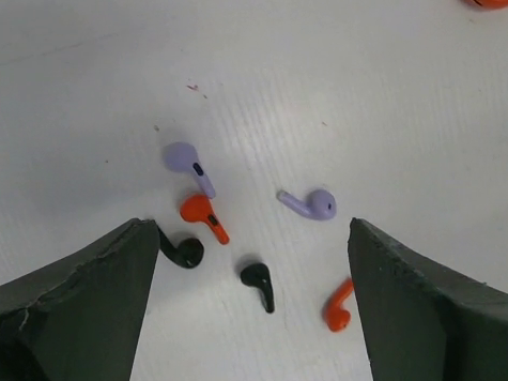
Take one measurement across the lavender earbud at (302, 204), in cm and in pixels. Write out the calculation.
Actual size ~ 3.0 cm
Edges: (283, 204), (335, 204)
Size in the image = 335 - 283 = 52 px
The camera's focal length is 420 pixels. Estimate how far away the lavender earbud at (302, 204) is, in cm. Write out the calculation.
Depth = focal length * actual size / size in the image = 420 * 3.0 / 52 = 24.2 cm
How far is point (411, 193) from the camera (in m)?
0.25
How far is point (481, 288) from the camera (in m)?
0.08
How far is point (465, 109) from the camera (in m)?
0.25
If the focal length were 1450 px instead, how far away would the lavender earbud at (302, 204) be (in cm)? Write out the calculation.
Depth = focal length * actual size / size in the image = 1450 * 3.0 / 52 = 83.7 cm
